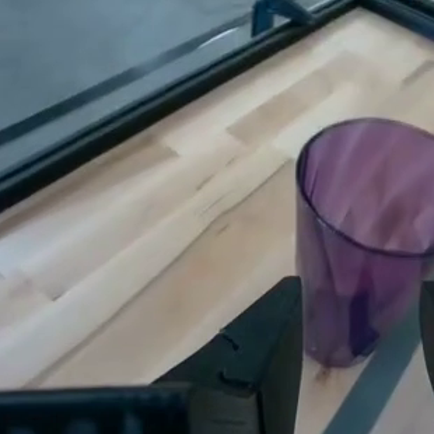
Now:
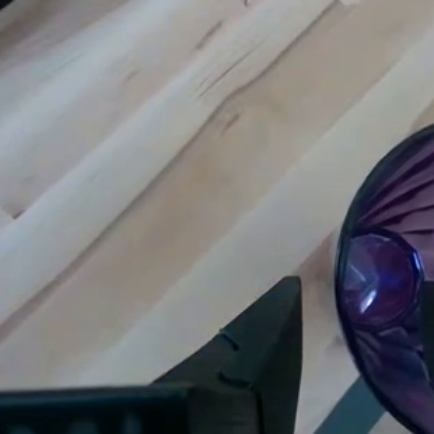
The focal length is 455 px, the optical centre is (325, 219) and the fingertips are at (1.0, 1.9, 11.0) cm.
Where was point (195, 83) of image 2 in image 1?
[195, 209]
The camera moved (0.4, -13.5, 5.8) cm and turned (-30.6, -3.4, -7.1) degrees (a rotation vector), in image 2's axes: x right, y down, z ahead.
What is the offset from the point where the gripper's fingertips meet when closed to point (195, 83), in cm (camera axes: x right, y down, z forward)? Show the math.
In image 1: (195, 209)
Lens distortion: small
With the camera's turn undone = (195, 209) rotated by (30.6, 3.4, 7.1) degrees = (223, -79)
Shift in y = -79 - 83 = -162 px
Pixels from centre = -79 - 219 = -298 px
Depth = (focal length * move down - pixels from centre * move ahead) / shift = (455 * (-13.5) - (-298) * 5.8) / (-162) = (-6142.5 - (-1728.4)) / (-162) = -4414.1 / (-162) = 27.2 cm
Right of the camera = (x - centre x) * depth / focal length = (195 - 325) * 27.2 / 455 = -7.8 cm
Down from the camera = (y - centre y) * depth / focal length = (83 - 219) * 27.2 / 455 = -8.1 cm
From the fingertips = (right, down, depth) - fingertips = (-7.8, -8.1, 27.2) - (1.0, 1.9, 11.0) = (-8.8, -10.0, 16.2) cm
Between the fingers? no
